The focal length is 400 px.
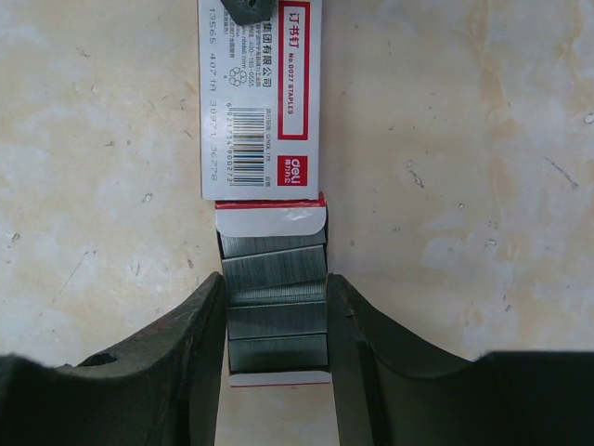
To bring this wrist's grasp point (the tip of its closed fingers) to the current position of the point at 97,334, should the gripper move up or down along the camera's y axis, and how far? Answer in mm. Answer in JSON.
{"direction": "down", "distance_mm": 21}

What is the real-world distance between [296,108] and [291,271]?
56 mm

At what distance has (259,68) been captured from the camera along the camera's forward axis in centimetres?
12.7

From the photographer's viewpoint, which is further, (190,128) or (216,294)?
(190,128)

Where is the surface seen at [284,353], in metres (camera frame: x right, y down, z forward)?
(-0.005, 0.048, 0.148)

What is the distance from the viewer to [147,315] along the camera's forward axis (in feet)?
0.50

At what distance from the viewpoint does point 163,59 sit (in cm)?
13.7

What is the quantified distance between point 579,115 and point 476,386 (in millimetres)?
150

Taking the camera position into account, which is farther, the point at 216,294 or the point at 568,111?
the point at 568,111

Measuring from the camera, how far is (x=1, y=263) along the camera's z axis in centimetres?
14.5

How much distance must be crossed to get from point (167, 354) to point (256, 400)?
0.10m

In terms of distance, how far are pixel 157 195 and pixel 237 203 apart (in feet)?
0.10

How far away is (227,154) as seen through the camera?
0.13 meters

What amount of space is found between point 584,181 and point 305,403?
0.14 metres

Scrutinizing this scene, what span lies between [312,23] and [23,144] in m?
0.11

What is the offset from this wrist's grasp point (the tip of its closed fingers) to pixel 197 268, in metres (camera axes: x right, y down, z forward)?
(-0.031, -0.005, 0.001)

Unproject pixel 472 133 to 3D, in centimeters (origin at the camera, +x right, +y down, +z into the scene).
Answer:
(6.4, -3.3, 14.7)

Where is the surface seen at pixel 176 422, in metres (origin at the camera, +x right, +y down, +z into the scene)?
(-0.021, 0.034, 0.068)

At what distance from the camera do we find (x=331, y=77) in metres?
0.14

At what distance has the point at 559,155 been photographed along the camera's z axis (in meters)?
0.15

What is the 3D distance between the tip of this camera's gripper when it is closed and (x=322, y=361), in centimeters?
3.4

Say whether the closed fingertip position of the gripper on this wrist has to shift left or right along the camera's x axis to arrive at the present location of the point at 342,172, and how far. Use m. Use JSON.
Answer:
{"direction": "right", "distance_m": 0.023}

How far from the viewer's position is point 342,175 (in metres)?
0.15

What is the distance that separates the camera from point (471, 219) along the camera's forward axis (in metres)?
0.15

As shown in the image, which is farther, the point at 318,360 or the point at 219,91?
the point at 318,360
